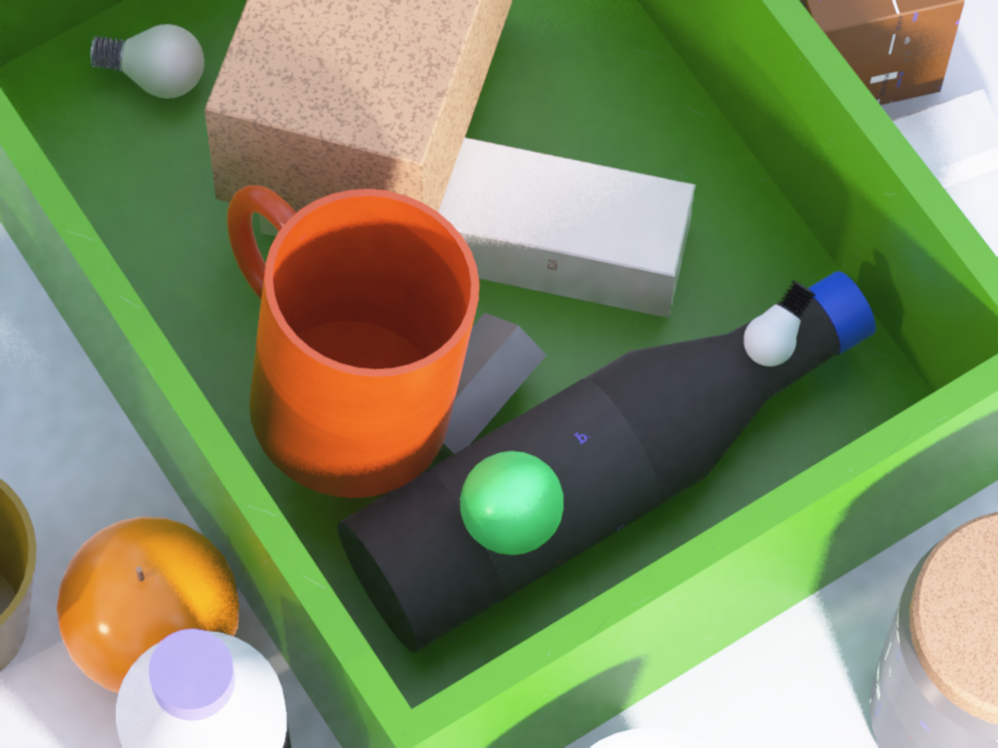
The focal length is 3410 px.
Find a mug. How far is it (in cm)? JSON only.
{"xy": [358, 313], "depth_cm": 137.4}
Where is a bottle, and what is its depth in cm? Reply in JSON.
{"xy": [202, 696], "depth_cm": 120.4}
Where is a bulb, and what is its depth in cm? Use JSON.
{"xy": [778, 327], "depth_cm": 135.9}
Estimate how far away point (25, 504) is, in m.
1.399
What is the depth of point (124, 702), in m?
1.246
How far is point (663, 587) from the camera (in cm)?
126.0
